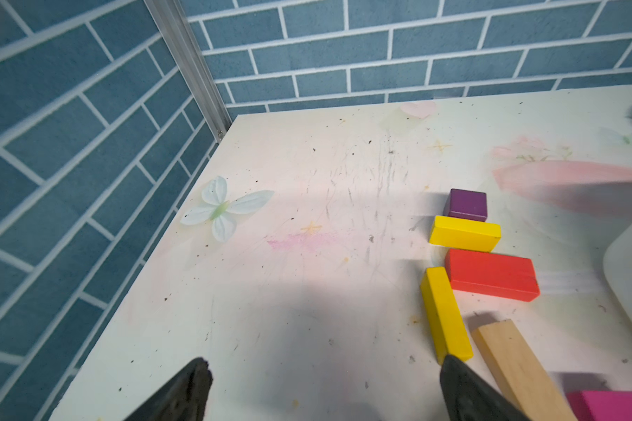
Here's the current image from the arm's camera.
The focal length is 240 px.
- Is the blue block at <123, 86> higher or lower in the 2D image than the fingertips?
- Higher
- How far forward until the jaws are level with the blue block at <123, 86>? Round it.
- 30 cm
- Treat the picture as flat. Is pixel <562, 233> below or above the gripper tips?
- Above
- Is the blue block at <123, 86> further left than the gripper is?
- Yes
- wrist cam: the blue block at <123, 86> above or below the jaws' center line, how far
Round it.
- Up 10 cm
